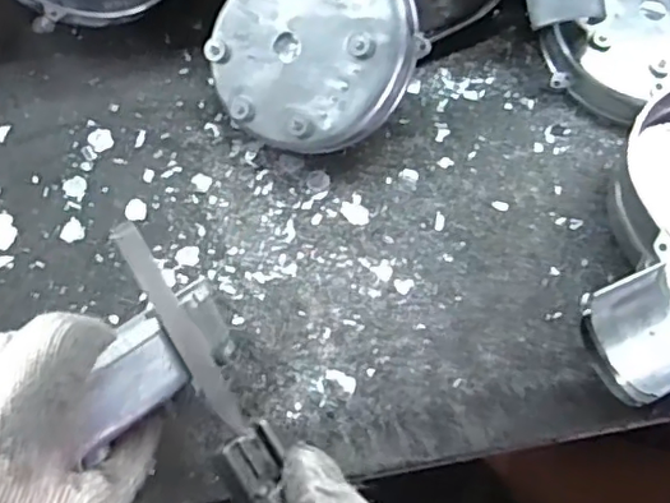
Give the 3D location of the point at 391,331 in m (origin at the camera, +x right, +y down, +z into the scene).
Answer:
(0.036, 0.048, 0.462)

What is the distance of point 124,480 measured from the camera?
0.276 m

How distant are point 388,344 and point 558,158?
0.589 ft

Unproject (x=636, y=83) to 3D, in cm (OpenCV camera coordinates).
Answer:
(20.9, -11.8, 48.5)

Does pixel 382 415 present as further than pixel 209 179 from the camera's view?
No

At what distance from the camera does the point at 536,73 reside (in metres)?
0.519

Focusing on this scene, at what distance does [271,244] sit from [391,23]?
163 millimetres

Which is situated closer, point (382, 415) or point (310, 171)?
point (382, 415)

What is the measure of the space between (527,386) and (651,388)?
0.280 ft

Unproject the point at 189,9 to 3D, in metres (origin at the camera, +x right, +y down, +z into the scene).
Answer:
(-0.108, -0.183, 0.523)

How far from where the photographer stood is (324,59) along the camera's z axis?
0.450 metres

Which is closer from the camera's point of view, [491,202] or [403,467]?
[403,467]

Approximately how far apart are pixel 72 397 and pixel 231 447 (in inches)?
2.40

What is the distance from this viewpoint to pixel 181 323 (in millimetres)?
286

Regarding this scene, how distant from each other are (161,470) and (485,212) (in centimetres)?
26.0

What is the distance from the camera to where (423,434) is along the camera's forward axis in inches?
17.46

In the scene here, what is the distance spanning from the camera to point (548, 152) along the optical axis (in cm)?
50.1

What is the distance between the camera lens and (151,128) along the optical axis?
19.94 inches

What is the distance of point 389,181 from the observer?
494mm

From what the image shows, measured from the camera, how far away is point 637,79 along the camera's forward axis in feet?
1.592

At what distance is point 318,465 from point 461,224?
0.829 feet
